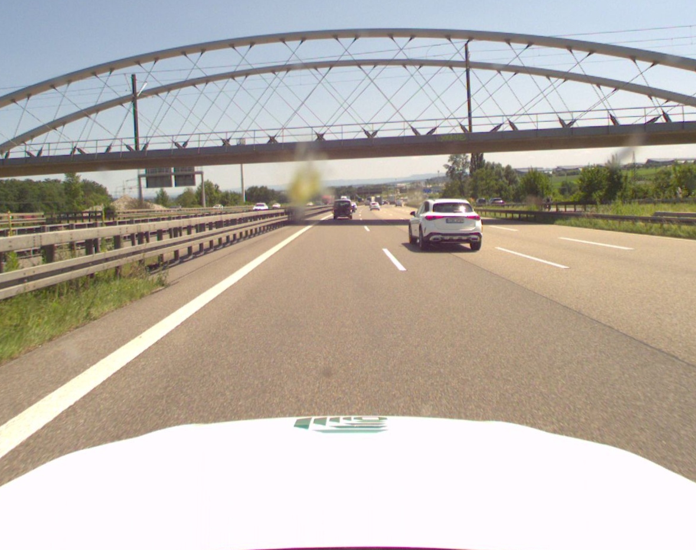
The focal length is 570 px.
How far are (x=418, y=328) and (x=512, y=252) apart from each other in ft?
36.1

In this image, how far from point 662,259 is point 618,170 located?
63.8 m

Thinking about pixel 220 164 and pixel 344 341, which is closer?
pixel 344 341

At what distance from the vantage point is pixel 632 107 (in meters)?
36.8

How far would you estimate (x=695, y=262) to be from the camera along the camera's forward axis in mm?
13802

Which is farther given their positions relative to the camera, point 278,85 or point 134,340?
point 278,85

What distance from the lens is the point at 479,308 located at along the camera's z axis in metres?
8.25

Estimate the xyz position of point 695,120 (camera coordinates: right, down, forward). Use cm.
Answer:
(2215, -982, 3624)

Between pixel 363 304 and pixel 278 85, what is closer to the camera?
pixel 363 304

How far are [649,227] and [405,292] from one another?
66.9ft

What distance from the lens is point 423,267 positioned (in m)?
13.6

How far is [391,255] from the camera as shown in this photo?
16.5 metres

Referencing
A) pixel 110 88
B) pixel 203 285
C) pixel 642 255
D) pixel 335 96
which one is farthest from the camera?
pixel 110 88

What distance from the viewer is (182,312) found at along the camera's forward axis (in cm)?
814

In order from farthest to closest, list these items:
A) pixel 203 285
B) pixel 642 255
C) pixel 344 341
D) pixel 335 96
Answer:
pixel 335 96, pixel 642 255, pixel 203 285, pixel 344 341

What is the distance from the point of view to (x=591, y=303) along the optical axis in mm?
8585

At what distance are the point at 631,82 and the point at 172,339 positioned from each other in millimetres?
49030

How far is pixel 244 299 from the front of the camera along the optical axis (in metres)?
9.30

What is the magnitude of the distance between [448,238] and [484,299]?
727 cm

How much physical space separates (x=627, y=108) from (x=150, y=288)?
36.1 m

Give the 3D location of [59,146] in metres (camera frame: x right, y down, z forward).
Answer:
(-22.88, -10.04, 43.79)

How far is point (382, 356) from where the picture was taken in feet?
19.2

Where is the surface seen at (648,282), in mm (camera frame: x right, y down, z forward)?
(5426, 101, 10629)
